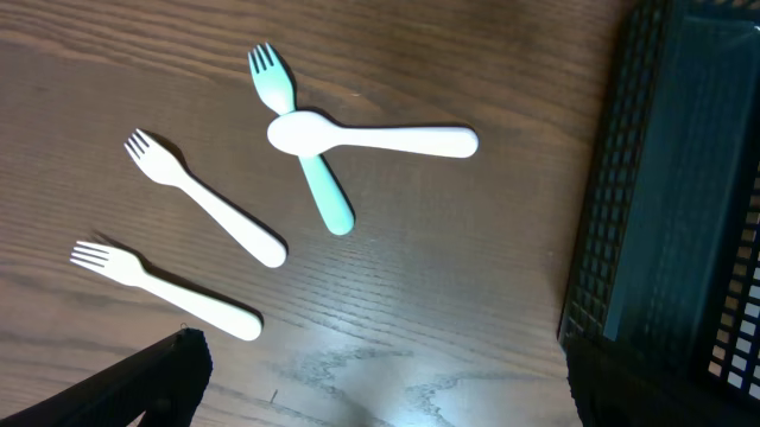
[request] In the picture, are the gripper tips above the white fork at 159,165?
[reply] No.
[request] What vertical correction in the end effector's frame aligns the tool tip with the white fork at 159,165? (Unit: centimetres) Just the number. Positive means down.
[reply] 3
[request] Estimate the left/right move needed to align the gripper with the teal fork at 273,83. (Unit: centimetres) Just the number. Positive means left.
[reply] 8
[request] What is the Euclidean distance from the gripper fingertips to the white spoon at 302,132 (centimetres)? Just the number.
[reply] 23
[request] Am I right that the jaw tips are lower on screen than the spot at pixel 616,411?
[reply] No.
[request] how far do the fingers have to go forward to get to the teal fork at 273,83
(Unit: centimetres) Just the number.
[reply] 23
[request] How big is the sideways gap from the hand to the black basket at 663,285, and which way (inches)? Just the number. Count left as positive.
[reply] -8
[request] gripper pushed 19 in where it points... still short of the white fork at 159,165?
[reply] No.
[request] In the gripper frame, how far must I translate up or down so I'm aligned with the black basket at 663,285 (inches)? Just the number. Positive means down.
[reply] 4
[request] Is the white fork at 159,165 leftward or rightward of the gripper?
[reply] left
